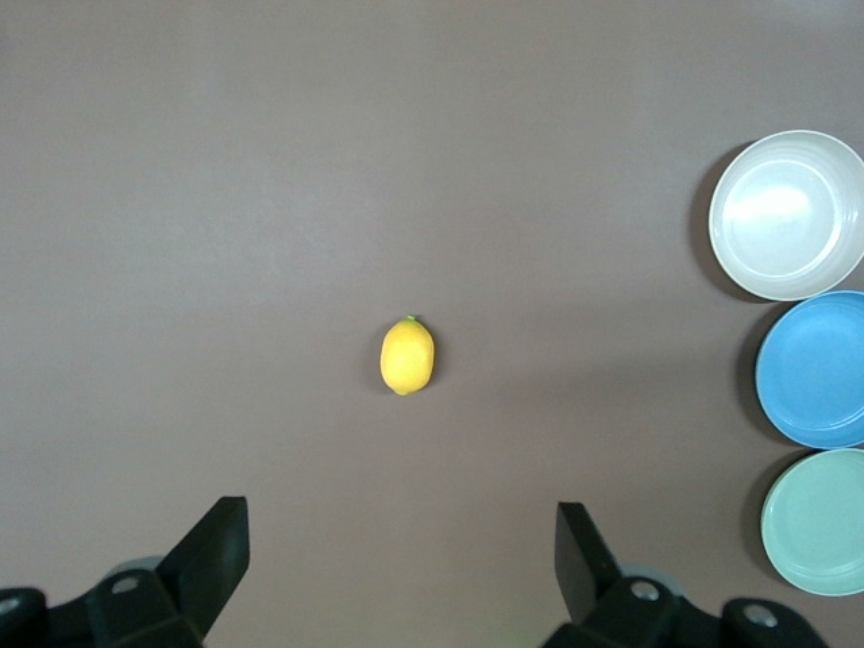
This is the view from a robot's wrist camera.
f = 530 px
The lemon at pixel column 409, row 347 — how far ahead of the fingertips along the approach axis? Answer: 43.3 cm
In the tool frame, what's the up-or-down component of the offset to the lemon at pixel column 409, row 347 from the tool axis? Answer: 0.4 cm up
